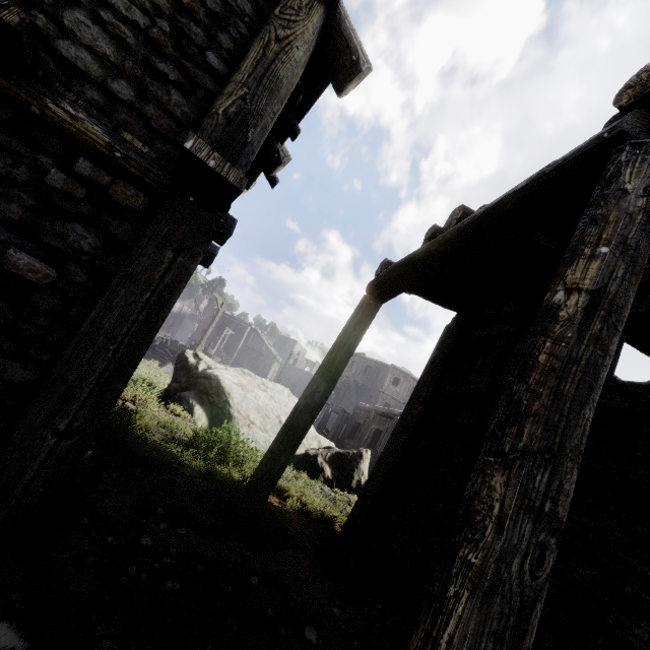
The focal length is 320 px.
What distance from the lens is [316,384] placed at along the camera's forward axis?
19.7 feet

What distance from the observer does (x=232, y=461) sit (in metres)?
6.22

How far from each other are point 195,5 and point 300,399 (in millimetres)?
5361

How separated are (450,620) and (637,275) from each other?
2053mm

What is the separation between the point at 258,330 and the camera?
1933 inches

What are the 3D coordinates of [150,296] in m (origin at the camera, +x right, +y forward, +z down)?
(-1.42, 2.65, -0.24)

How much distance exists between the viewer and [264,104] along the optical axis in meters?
3.22

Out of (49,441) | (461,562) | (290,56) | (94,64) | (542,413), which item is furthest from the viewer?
(290,56)

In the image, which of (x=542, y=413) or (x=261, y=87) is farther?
(x=261, y=87)

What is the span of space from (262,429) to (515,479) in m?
9.83

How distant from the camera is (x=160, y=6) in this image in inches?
116

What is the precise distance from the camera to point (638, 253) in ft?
6.20

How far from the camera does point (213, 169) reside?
2404 millimetres

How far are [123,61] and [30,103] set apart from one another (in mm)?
853

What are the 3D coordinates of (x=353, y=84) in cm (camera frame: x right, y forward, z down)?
(38, 424, -313)

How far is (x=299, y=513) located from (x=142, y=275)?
17.4 feet

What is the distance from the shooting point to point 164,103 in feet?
9.55

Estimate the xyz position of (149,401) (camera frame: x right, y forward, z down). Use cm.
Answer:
(-471, 874, 206)

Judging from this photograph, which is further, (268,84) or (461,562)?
(268,84)

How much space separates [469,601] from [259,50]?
4536 millimetres

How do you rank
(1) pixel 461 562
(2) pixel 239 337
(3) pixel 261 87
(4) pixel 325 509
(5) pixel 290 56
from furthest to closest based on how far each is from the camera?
(2) pixel 239 337
(4) pixel 325 509
(5) pixel 290 56
(3) pixel 261 87
(1) pixel 461 562

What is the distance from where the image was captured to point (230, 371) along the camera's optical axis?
11.9m

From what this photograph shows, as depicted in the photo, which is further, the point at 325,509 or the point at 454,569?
the point at 325,509
